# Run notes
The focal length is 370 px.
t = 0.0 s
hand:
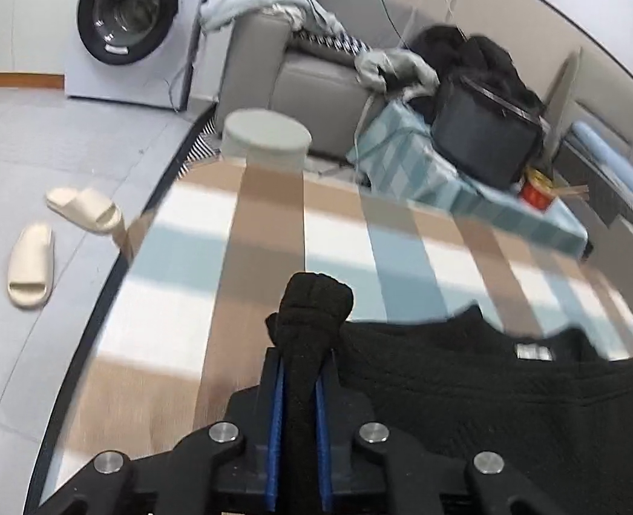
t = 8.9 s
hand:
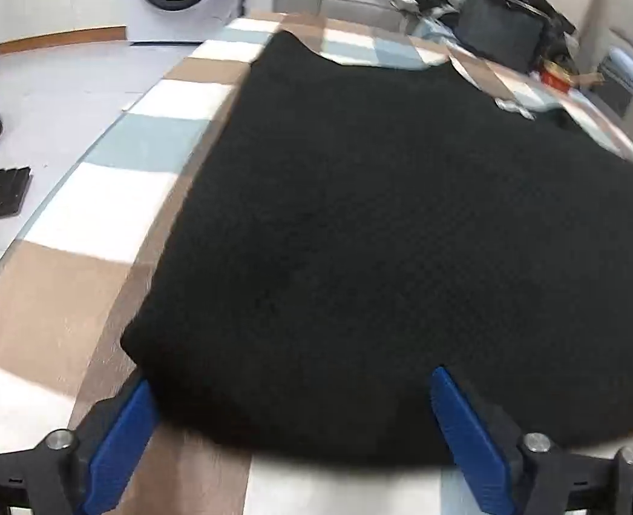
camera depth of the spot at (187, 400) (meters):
0.099
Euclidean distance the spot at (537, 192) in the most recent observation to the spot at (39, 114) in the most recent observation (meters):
1.486
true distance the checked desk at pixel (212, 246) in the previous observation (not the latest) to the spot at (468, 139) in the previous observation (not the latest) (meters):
0.733
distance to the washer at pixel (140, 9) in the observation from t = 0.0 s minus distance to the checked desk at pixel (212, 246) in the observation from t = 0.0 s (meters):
0.864
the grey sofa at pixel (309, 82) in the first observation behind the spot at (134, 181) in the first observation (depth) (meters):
0.168
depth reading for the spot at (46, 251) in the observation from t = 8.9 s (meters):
0.135
